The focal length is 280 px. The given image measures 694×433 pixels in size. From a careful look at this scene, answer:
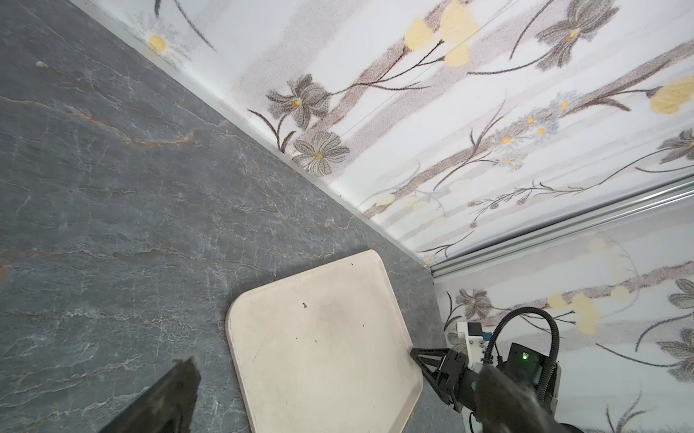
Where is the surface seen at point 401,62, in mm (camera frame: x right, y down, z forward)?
(81, -217, 424)

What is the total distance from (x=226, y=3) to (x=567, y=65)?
0.509 m

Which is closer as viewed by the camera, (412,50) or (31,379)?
(31,379)

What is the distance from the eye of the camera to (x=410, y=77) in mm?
444

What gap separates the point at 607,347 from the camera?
642mm

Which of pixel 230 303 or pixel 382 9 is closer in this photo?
pixel 230 303

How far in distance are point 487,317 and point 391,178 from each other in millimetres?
498

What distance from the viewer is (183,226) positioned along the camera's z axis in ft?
0.967

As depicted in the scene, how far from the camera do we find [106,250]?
233 mm

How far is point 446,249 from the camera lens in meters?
0.878

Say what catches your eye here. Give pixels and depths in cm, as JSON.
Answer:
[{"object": "tray", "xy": [325, 358], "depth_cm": 38.7}]

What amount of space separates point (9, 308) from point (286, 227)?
0.283 meters

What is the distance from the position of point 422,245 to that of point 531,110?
43.5cm

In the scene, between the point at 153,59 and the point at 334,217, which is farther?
the point at 334,217

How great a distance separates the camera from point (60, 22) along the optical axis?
0.270 meters

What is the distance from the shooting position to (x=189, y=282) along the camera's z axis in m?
0.276

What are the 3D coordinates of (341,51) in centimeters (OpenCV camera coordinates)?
(-0.9, -22.3, 40.2)

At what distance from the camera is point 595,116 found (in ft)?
1.739
